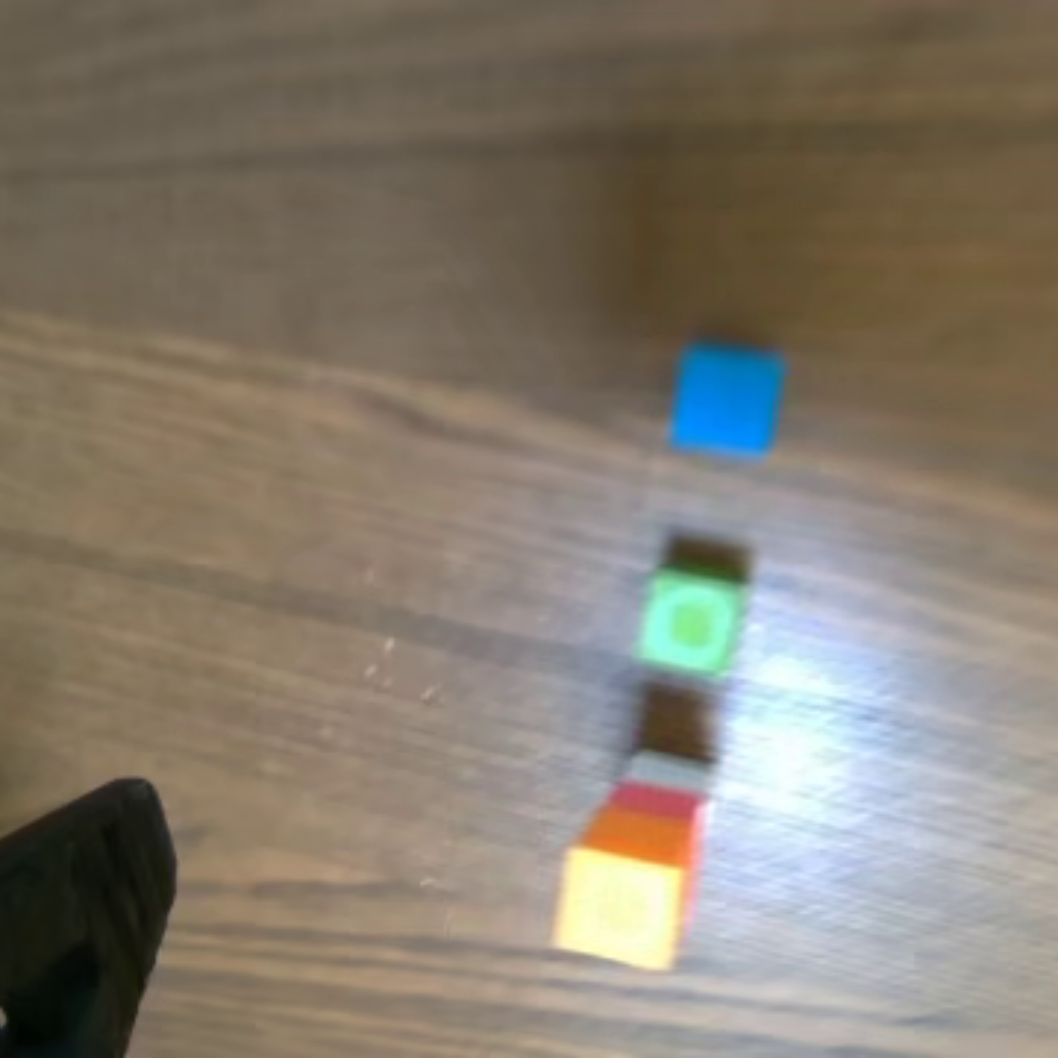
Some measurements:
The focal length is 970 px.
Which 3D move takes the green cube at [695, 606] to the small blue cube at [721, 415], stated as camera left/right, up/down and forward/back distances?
Right: 7 mm, up: 52 mm, back: 4 mm
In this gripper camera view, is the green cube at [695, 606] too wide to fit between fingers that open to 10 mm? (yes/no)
Yes
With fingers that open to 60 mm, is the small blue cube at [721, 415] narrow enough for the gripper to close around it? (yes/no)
Yes
